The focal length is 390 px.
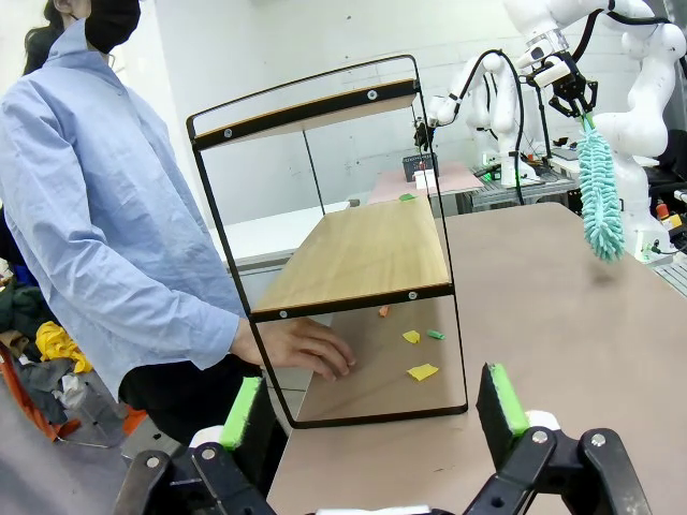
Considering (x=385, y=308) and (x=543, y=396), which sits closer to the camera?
(x=543, y=396)

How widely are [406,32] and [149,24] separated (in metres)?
2.309

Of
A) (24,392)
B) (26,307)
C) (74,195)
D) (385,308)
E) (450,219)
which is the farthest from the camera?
(24,392)

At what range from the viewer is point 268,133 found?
0.340 metres

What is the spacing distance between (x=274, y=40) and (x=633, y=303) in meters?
3.599

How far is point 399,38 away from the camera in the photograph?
3092 mm

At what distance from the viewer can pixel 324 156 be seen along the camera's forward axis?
3.655 meters

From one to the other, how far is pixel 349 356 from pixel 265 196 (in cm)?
248.7

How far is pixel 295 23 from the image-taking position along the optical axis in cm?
309.4

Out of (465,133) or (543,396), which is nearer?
(543,396)

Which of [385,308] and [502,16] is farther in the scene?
[502,16]

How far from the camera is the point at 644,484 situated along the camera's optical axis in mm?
229

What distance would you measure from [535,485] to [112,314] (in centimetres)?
45.9

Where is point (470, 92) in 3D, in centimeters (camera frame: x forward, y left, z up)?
(247.2, -89.7, 120.9)

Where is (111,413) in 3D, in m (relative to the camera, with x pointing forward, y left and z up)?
(2.065, 1.505, -0.971)

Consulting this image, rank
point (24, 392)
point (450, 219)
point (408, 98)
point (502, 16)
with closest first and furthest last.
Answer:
point (408, 98), point (450, 219), point (24, 392), point (502, 16)

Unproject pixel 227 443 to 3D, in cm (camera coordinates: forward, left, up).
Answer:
(10.5, 3.5, -5.4)

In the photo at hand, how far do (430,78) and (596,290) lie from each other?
3.199m

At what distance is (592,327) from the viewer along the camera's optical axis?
467 millimetres

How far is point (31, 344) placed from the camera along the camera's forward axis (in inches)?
67.09

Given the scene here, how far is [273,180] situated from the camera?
3.057 meters

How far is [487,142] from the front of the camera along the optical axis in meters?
2.603

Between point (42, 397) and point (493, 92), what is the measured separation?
3.589 metres
